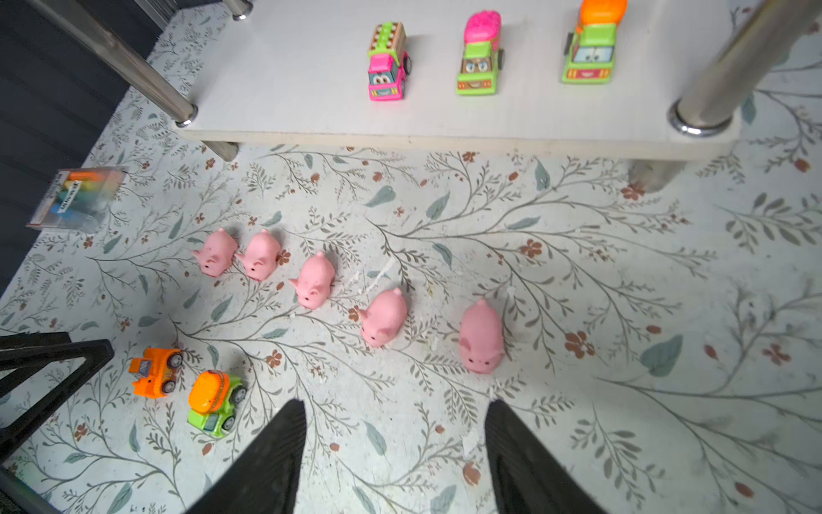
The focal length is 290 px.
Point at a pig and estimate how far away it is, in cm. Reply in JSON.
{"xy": [480, 330], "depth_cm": 20.8}
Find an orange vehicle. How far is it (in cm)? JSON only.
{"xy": [158, 366], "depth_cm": 28.2}
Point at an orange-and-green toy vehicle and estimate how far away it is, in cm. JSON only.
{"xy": [218, 391], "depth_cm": 24.2}
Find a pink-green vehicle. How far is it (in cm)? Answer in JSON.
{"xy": [389, 68], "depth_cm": 22.7}
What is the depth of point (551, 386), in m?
0.207
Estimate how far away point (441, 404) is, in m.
0.222
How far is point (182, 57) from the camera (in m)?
0.510
